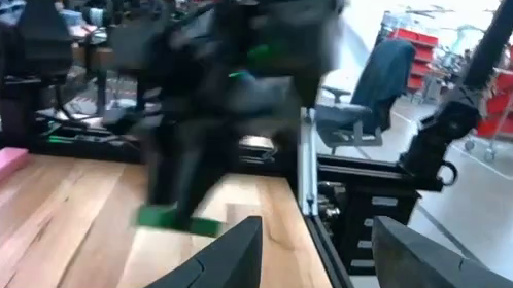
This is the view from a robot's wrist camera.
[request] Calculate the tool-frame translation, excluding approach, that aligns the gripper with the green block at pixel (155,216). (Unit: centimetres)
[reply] left by 11.1 cm, then down by 5.7 cm
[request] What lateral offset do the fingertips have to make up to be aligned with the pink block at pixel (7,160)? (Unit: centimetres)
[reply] left by 33.3 cm
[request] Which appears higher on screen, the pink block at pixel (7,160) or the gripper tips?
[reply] the pink block at pixel (7,160)
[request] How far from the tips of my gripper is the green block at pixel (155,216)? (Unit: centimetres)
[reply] 17.6 cm
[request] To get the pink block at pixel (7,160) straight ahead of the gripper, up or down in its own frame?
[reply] down
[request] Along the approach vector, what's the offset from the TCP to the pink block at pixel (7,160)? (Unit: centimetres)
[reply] 26.1 cm
